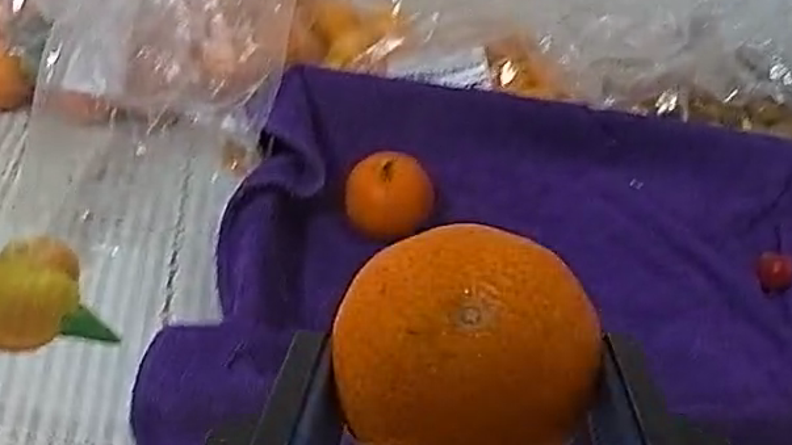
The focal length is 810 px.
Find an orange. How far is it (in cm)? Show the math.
Pixel: (466, 341)
Endpoints: (340, 402), (594, 312)
Size in the image = √((594 - 340)² + (402 - 312)²) = 269 px
Actual size ≈ 3.7 cm
Depth = focal length × actual size / size in the image = 810 × 3.7 / 269 = 11.1 cm
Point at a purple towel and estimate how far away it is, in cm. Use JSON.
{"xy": [663, 218], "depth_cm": 44.2}
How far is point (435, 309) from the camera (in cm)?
10.3
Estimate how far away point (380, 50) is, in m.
0.45
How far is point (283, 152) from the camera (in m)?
0.38
